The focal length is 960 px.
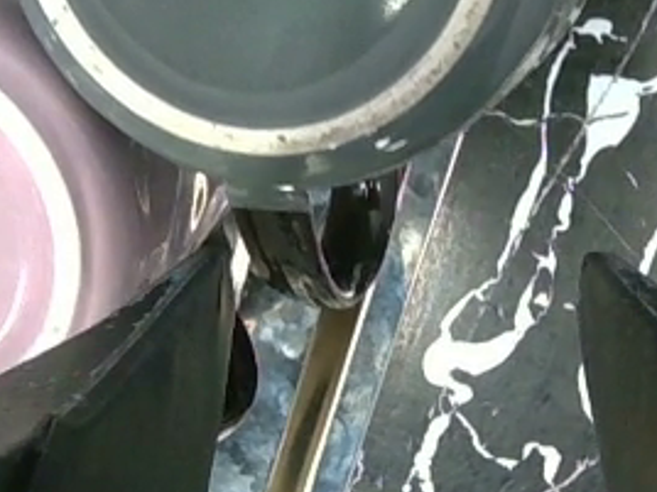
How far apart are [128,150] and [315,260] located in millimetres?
60

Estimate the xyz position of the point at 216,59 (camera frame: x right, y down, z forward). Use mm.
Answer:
(-15, -26, 132)

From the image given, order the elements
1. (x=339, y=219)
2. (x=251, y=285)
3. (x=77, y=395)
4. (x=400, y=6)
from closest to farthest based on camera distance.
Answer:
1. (x=77, y=395)
2. (x=400, y=6)
3. (x=339, y=219)
4. (x=251, y=285)

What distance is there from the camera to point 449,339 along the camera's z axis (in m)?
0.249

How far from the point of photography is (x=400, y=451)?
26.3 cm

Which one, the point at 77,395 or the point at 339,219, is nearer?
the point at 77,395

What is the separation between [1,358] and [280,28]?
74mm

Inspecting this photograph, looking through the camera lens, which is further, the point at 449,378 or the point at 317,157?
the point at 449,378

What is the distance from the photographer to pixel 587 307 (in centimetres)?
13.8

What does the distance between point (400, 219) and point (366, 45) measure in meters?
0.104

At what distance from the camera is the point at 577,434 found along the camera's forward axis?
10.05 inches

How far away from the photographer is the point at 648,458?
105mm

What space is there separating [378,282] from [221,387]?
0.304ft

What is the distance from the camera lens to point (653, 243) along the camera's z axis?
0.233 m

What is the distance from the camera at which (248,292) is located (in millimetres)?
250

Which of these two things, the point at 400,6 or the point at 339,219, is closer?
the point at 400,6

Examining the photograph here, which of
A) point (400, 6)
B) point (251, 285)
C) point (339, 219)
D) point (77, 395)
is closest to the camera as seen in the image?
point (77, 395)

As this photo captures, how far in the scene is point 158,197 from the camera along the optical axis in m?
0.162

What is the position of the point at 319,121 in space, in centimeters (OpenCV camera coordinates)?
(-0.1, -1.7, 13.0)

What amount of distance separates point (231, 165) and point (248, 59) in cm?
1.6

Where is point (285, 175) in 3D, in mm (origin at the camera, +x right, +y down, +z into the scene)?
(-6, -10, 137)

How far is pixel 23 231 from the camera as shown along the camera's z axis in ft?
0.504

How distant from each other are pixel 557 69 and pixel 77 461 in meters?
0.165
